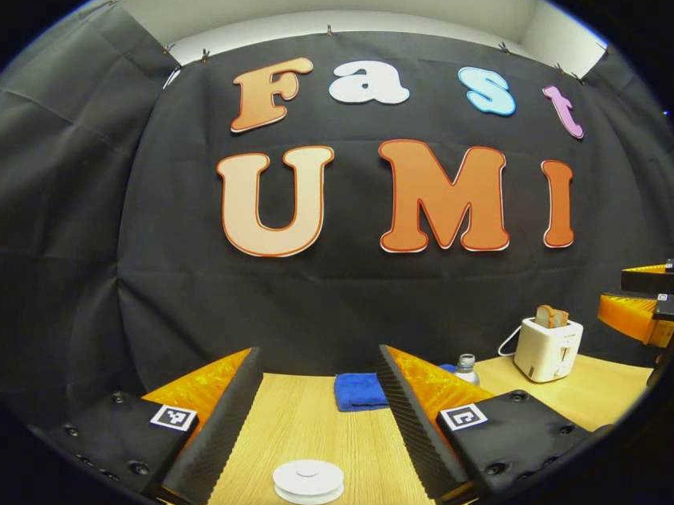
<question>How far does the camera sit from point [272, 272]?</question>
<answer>61.3 cm</answer>
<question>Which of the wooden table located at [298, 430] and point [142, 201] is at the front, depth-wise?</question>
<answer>the wooden table located at [298, 430]</answer>
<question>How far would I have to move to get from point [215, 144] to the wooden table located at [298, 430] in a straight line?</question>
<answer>84.3 cm</answer>
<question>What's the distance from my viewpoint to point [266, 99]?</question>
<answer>61.4 cm</answer>
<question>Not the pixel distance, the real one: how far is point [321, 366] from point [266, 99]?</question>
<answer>89.3 cm</answer>
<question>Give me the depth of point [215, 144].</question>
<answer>62.5 cm</answer>
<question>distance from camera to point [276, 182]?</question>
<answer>61.4 cm</answer>
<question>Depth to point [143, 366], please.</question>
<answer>54.7 cm</answer>
